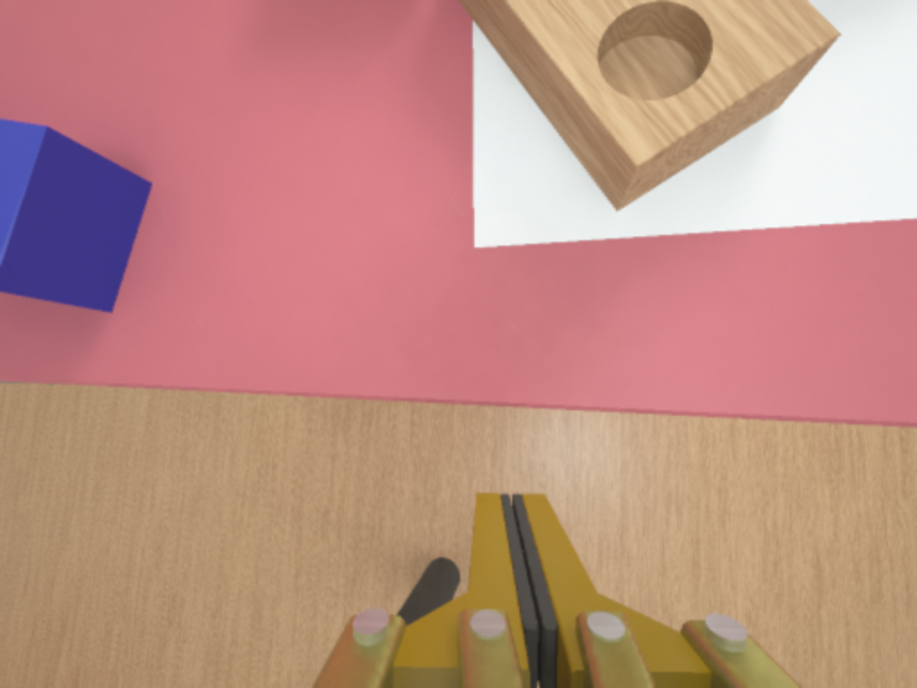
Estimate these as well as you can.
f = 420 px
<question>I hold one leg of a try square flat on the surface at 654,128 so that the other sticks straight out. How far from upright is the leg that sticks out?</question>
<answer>0°.</answer>
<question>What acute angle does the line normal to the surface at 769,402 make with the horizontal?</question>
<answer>90°.</answer>
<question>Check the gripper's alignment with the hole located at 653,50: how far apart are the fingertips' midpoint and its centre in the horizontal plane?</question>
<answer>7 inches.</answer>
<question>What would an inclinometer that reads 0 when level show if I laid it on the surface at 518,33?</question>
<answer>89°.</answer>
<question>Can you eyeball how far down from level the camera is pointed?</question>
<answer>77°.</answer>
